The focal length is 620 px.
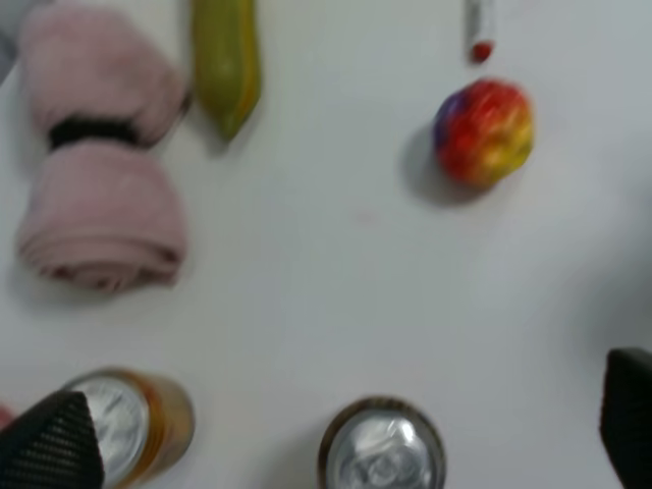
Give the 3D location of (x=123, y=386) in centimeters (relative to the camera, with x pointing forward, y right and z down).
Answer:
(31.8, -10.2, 7.4)

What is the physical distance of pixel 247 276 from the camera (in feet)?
1.407

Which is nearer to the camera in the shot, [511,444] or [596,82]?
[511,444]

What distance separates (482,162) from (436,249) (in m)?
0.071

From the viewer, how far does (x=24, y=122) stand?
1.502ft

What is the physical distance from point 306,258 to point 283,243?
0.019 meters

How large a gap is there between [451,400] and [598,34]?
0.987ft

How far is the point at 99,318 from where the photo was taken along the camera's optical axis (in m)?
0.422

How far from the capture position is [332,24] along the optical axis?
485 millimetres

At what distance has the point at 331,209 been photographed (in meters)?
0.444

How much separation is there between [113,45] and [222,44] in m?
0.072

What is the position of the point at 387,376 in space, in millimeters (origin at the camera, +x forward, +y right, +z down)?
(410, 42, 90)

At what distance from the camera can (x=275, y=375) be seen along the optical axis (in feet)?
1.343

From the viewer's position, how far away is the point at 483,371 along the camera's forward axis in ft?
1.345

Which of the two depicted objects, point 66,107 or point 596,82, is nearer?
point 66,107

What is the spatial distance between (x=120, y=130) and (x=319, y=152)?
13.8cm

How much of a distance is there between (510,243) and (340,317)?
0.130 meters

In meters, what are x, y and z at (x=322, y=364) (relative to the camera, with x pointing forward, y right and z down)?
(0.412, -0.001, 0.082)

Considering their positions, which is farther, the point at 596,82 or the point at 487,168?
the point at 596,82

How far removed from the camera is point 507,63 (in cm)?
47.4

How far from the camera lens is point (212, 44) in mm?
424
